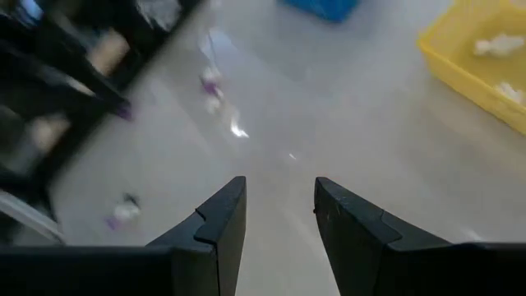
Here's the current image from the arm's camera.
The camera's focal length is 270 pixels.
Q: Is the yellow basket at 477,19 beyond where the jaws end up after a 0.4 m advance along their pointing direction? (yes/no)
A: no
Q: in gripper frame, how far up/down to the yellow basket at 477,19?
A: up: 0.080 m
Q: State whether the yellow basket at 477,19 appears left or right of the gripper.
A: right
